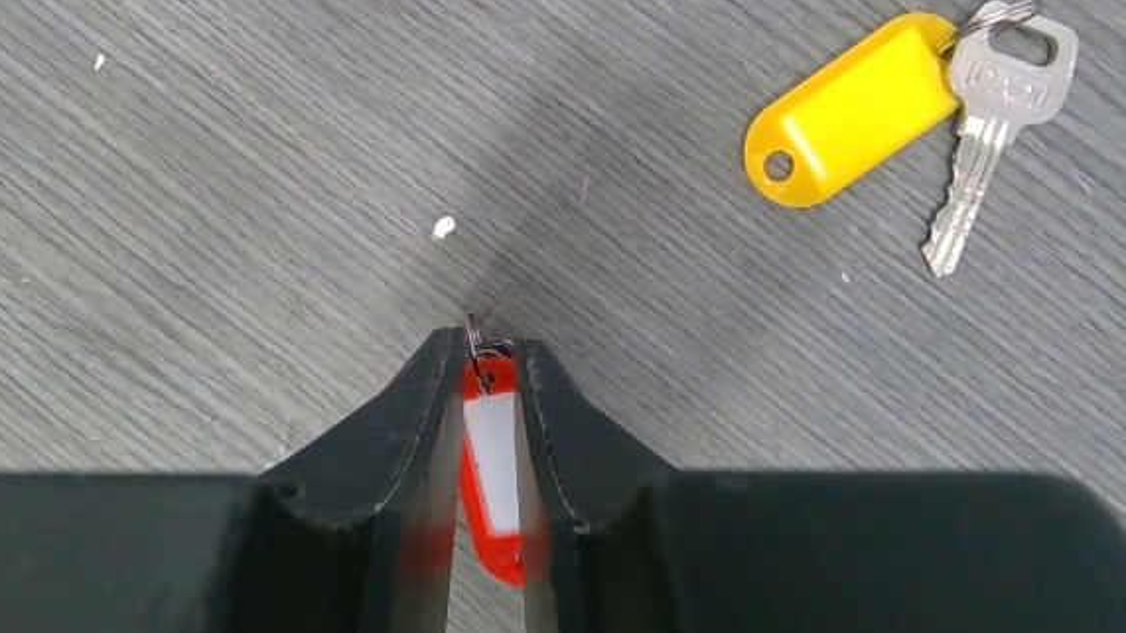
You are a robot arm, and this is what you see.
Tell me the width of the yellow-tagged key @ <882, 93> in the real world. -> 0.021m.
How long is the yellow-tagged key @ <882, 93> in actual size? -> 0.043m.
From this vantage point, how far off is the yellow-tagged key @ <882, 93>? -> 0.148m.
